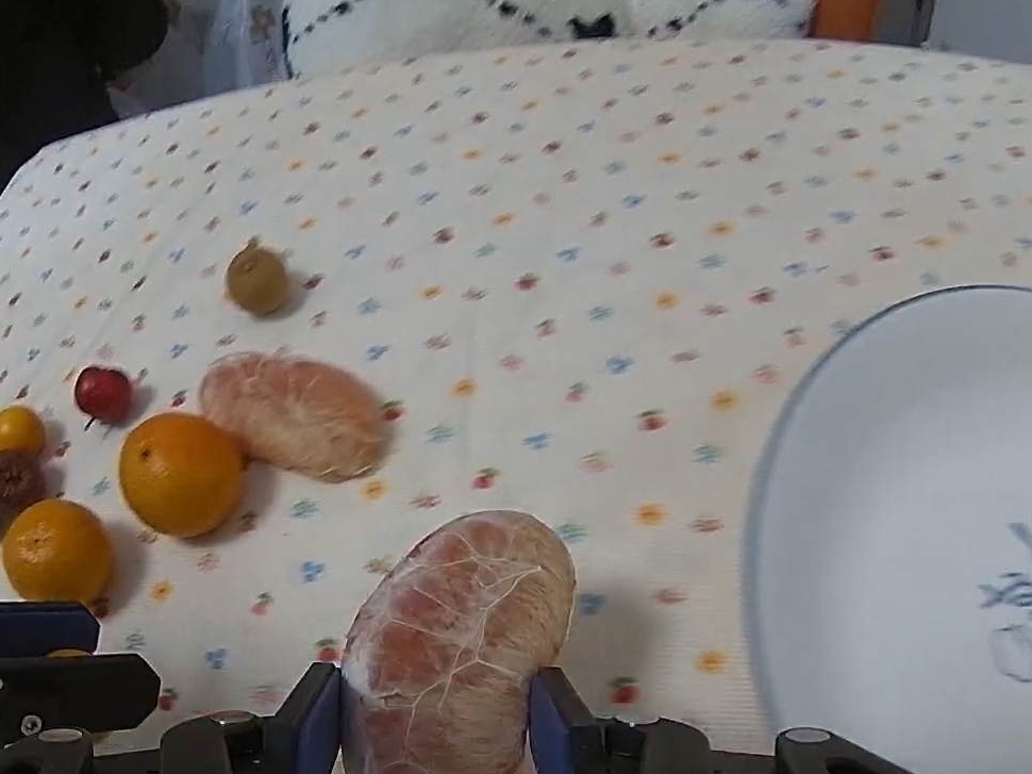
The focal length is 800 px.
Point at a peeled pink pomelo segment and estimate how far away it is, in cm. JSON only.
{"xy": [309, 417], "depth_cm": 26.2}
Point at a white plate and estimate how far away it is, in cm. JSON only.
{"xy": [1005, 552], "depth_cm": 19.9}
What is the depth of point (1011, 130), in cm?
28.5
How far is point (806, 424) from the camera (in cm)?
20.1
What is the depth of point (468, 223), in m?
0.32
